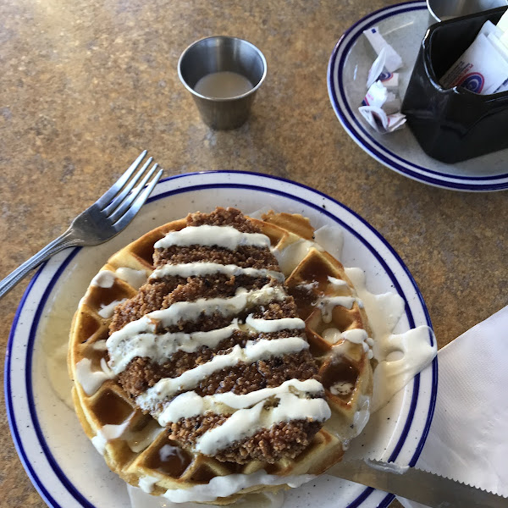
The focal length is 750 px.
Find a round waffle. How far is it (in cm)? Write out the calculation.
Position in the image: (183, 440)
Endpoints: (74, 400), (371, 344)
Span in the image = sqrt((371 - 74)**2 + (400 - 344)**2) = 302 px
Real span ~ 16.2 cm
Depth = focal length * real span / span in the image = 750 * 16.2 / 302 = 40.2 cm
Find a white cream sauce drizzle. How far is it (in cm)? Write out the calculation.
Position in the image: (216, 366)
Endpoints: (136, 400), (300, 337)
Span in the image = sqrt((300 - 136)**2 + (400 - 337)**2) = 176 px
Real span ~ 9.2 cm
Depth = focal length * real span / span in the image = 750 * 9.2 / 176 = 39.2 cm
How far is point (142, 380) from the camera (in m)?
0.391
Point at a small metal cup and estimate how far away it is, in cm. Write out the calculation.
Position in the image: (218, 63)
Endpoints: (217, 36), (229, 128)
Span in the image = sqrt((229 - 217)**2 + (128 - 36)**2) = 93 px
Real span ~ 6.7 cm
Depth = focal length * real span / span in the image = 750 * 6.7 / 93 = 54.0 cm
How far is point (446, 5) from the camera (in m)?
0.568
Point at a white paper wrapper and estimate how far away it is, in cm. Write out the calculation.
Position in the image: (383, 91)
Endpoints: (376, 29), (384, 133)
Span in the image = sqrt((384 - 376)**2 + (133 - 29)**2) = 104 px
Real span ~ 7.4 cm
Depth = focal length * real span / span in the image = 750 * 7.4 / 104 = 53.4 cm
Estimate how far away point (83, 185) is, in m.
0.525
